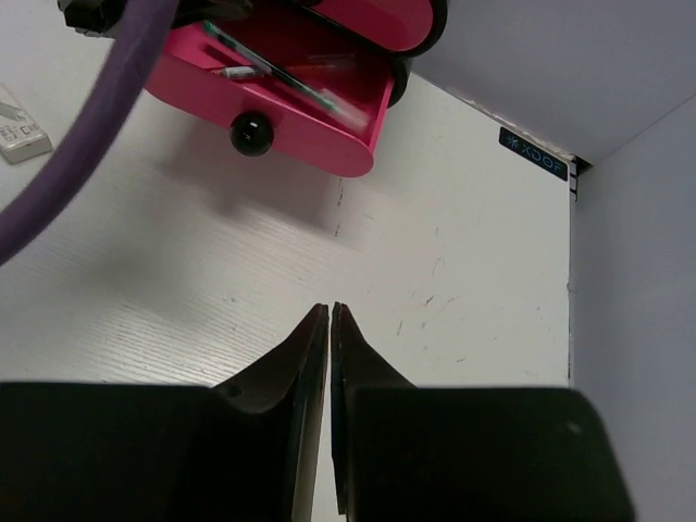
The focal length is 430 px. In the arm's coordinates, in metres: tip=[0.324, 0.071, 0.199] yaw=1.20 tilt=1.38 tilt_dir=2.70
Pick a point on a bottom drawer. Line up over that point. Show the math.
Bottom drawer: pixel (276, 32)
Going straight down, the gripper lands at: (248, 403)
Offset right in the picture ≈ -0.025 m (measured parallel to the ground, though from here the point appears right of the landing spot)
Offset up in the picture ≈ 0.270 m
Picture right, in the arm's axes = (cos(yaw), sin(yaw)) = (cos(1.20), sin(1.20)) = (0.362, 0.932)
Picture up, in the arm's axes = (-sin(yaw), cos(yaw)) = (-0.932, 0.362)
Move = offset right × picture right + offset up × picture up = -0.025 × (0.362, 0.932) + 0.270 × (-0.932, 0.362) = (-0.261, 0.074) m
Goal = tip + move = (0.324, 0.071) + (-0.261, 0.074) = (0.063, 0.145) m
Distance to move = √((-0.261)² + 0.074²) = 0.271 m
Lined up before the move (within 0.02 m)? 0.271 ≥ 0.02, so no
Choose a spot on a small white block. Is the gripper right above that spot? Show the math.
Small white block: pixel (25, 140)
Going straight down, the gripper lands at: (248, 403)
Offset right in the picture ≈ -0.185 m
Offset up in the picture ≈ 0.167 m
Picture right, in the arm's axes = (cos(yaw), sin(yaw)) = (cos(1.20), sin(1.20)) = (0.362, 0.932)
Picture up, in the arm's axes = (-sin(yaw), cos(yaw)) = (-0.932, 0.362)
Move = offset right × picture right + offset up × picture up = -0.185 × (0.362, 0.932) + 0.167 × (-0.932, 0.362) = (-0.223, -0.112) m
Goal = tip + move = (0.324, 0.071) + (-0.223, -0.112) = (0.101, -0.041) m
Distance to move = √((-0.223)² + (-0.112)²) = 0.250 m
Lined up (within 0.02 m)? 0.250 ≥ 0.02, so no
